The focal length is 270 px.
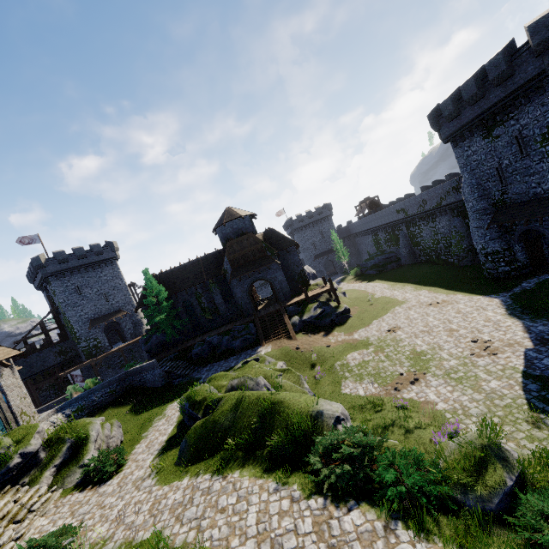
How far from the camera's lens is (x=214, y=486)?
9312 millimetres

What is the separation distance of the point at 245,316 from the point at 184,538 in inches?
974

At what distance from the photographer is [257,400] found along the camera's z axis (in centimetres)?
1215

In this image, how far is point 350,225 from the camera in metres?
68.2

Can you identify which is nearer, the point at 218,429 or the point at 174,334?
the point at 218,429

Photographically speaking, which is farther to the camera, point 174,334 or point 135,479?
point 174,334

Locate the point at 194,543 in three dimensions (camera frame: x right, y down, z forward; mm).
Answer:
(-2195, 7359, 7512)

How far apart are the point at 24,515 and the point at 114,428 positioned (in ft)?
19.0

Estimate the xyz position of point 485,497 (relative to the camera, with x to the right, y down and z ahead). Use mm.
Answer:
(4981, 5285, 6492)

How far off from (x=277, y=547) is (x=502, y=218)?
28.2 m

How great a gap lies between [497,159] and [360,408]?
23165mm

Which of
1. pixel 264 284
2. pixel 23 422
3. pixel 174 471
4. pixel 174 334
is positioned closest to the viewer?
pixel 174 471

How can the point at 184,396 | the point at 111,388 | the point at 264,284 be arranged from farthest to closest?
the point at 264,284
the point at 111,388
the point at 184,396

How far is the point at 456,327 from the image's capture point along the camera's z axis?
1936 centimetres

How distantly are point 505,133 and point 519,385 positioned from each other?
1962 cm

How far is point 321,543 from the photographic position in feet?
22.0

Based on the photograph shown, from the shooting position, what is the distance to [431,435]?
438 inches

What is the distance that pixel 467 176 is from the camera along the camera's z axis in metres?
26.1

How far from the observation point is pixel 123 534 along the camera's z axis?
8.84 m

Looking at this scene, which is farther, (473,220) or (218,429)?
(473,220)

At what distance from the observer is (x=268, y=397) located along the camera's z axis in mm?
11828

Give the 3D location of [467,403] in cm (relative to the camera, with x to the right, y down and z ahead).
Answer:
(873, 582, 1238)

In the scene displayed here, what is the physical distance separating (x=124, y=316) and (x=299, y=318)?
34.0 meters
